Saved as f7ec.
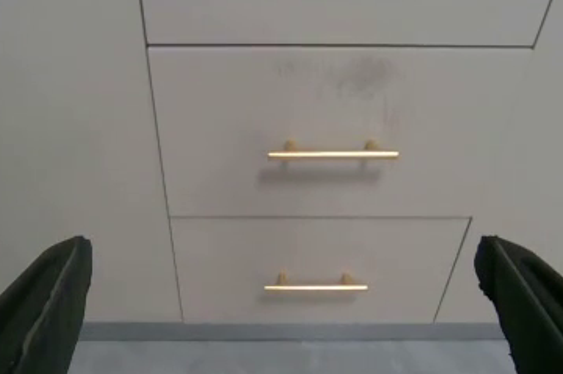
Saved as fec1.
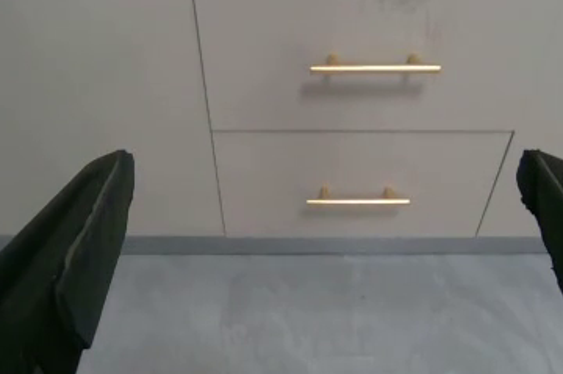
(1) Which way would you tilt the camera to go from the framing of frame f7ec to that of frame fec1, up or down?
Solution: down
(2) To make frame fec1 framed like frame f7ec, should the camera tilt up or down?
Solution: up
